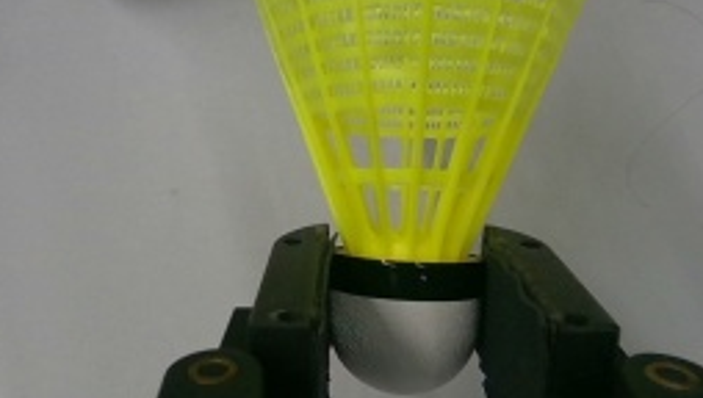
Q: What distance separates the yellow shuttlecock at [424, 76] from the camera? Roughly is fine.
A: Its depth is about 82 millimeters.
Q: Tell me the distance between the camera and pixel [31, 324]. Roughly is fine.
A: It's 162 millimeters away.
Q: Let me know the depth of pixel [59, 62]. Roughly is fine.
A: I'd say 189 millimeters.
Q: Pixel [516, 382] vs pixel [294, 186], which is nearer the lens?
A: Pixel [516, 382], it seems.
